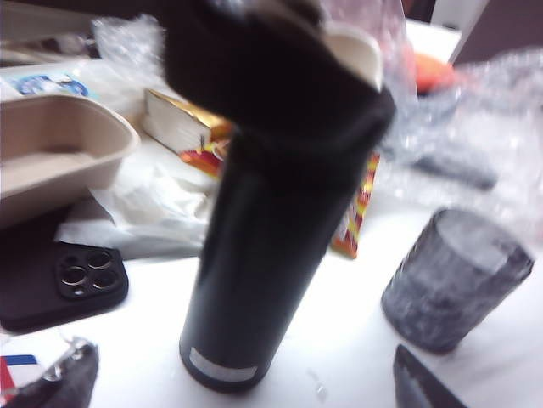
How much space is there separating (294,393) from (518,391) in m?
0.190

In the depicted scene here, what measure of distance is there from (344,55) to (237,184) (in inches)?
2.69

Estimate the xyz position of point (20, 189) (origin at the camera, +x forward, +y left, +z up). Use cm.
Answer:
(25.7, 17.2, 1.1)

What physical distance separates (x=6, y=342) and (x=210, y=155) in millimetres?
215

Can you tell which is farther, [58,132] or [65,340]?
[58,132]

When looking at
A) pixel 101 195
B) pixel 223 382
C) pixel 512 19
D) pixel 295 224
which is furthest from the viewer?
pixel 512 19

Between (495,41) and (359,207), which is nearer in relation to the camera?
(359,207)

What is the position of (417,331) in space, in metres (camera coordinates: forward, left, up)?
(0.310, -0.111, -0.101)

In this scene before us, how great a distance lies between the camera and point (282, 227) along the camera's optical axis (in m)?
0.148

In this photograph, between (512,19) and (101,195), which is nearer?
(101,195)

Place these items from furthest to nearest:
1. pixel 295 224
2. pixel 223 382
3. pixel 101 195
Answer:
pixel 101 195 → pixel 223 382 → pixel 295 224

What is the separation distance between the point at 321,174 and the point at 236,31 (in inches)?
2.26

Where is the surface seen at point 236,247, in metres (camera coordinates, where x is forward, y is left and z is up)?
(0.162, 0.018, -0.018)

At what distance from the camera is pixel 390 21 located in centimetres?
42.8

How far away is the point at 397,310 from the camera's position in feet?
1.043

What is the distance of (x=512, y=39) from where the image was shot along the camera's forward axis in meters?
0.878

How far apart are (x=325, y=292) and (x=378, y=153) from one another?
0.199 metres

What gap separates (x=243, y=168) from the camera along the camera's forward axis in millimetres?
142

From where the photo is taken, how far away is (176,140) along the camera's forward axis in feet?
1.394

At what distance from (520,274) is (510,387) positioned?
0.099 m

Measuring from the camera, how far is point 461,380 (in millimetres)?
303

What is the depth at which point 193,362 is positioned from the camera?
23.0 centimetres

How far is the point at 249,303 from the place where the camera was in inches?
7.08
